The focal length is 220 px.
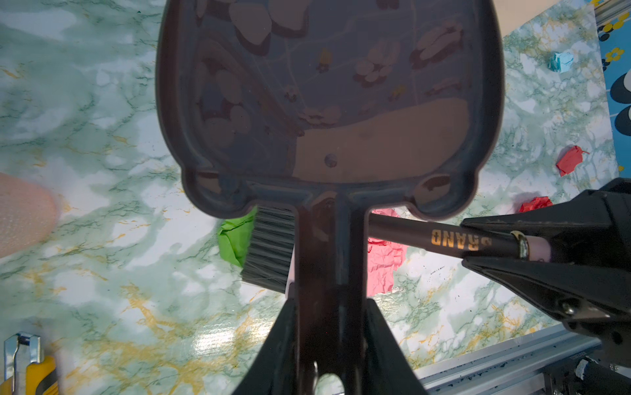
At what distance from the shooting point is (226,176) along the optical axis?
0.093 metres

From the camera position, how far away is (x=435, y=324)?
322mm

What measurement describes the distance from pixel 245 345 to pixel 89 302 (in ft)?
0.486

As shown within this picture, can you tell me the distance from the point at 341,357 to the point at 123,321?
0.841 ft

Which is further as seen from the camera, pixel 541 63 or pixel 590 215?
pixel 541 63

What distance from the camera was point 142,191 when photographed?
22.3 centimetres

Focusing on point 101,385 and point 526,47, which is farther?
point 526,47

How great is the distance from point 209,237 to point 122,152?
0.377 feet

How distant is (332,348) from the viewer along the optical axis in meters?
0.065

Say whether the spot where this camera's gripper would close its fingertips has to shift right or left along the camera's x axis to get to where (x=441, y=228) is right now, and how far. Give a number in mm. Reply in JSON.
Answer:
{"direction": "right", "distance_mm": 88}

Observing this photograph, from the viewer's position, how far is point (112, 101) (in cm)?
22.2

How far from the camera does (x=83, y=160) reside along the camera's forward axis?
210 millimetres

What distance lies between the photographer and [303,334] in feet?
0.258

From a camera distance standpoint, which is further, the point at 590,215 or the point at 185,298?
the point at 185,298

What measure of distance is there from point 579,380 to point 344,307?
23.87 inches

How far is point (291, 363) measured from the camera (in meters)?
0.065

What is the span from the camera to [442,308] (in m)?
0.328

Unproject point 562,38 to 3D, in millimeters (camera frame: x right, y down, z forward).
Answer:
(551, -319, 519)

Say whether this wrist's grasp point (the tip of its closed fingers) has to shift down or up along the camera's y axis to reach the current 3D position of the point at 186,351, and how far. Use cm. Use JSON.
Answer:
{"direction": "down", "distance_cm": 10.7}

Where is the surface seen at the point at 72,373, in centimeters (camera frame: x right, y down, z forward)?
(-22.3, 15.5, 19.4)

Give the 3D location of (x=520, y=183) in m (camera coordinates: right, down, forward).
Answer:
(0.357, 0.003, 0.414)

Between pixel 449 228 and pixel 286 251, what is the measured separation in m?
0.142

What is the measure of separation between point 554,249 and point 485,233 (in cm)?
3.9

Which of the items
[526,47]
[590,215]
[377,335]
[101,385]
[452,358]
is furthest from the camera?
[526,47]

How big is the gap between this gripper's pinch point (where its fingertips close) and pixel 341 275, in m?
0.022

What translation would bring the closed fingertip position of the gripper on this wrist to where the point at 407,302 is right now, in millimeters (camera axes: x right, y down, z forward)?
(111, 106, 216)

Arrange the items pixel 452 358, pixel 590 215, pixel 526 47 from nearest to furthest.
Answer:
pixel 590 215 < pixel 452 358 < pixel 526 47
